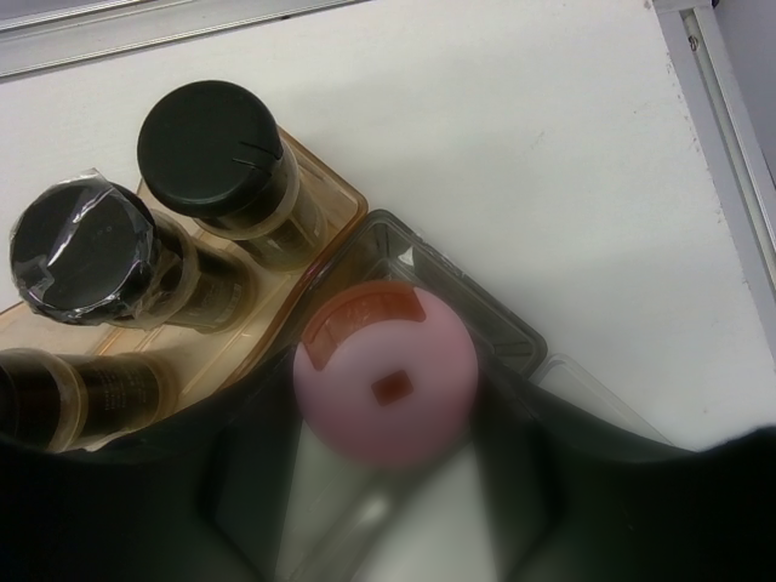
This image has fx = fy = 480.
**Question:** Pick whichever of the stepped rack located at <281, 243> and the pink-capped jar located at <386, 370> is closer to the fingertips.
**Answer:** My pick is the pink-capped jar.

